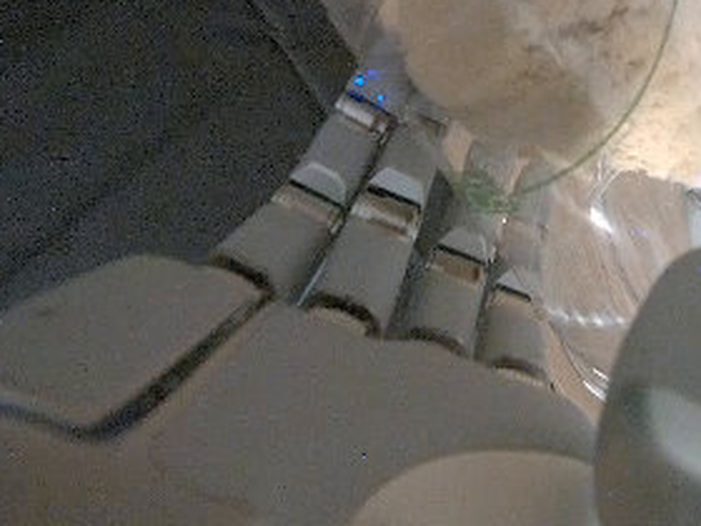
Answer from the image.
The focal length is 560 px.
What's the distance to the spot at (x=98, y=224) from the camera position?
41.9 cm.
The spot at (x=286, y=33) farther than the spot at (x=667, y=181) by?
35.3 cm.
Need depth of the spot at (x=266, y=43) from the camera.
45.1 cm.
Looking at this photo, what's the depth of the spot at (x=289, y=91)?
46.3 cm.
